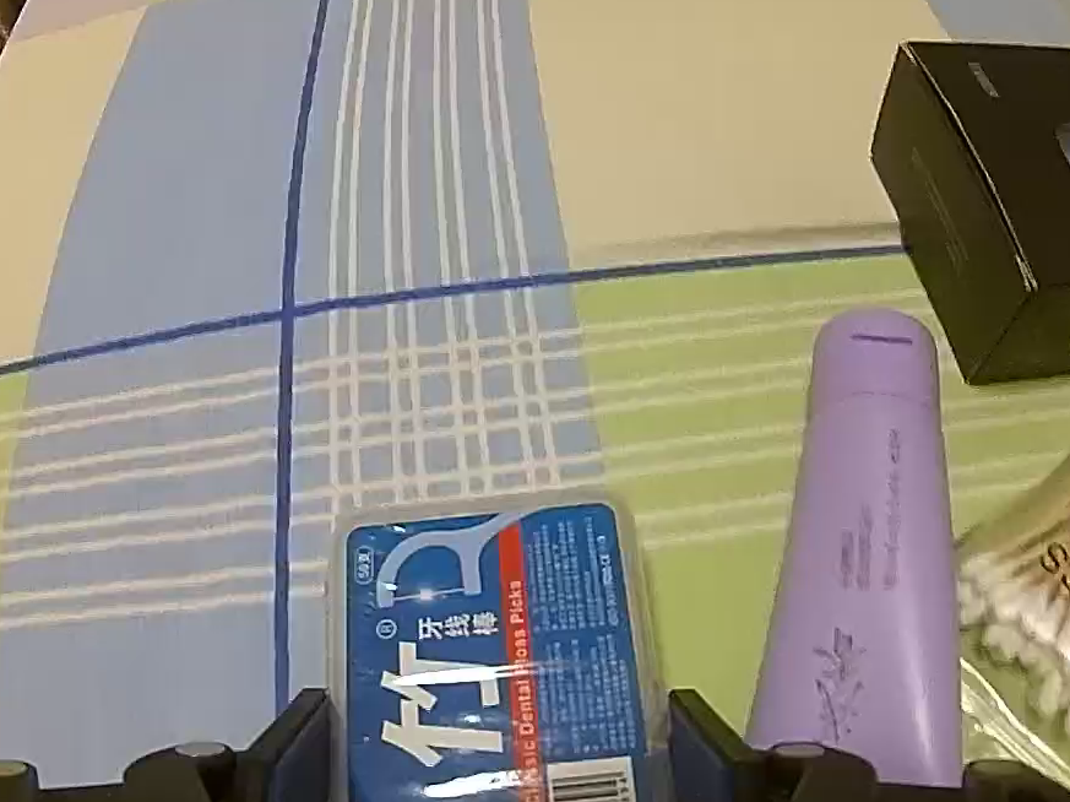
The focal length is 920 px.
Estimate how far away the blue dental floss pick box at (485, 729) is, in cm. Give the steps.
True size: about 4.7 cm
Edges: (345, 740), (646, 718)
Apparent size = sqrt((646 - 345)^2 + (740 - 718)^2) = 302 px
Distance from the camera = focal length * true size / apparent size = 920 * 4.7 / 302 = 14.3 cm
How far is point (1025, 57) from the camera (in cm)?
19.1
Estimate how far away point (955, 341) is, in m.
0.20
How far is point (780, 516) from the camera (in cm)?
19.1
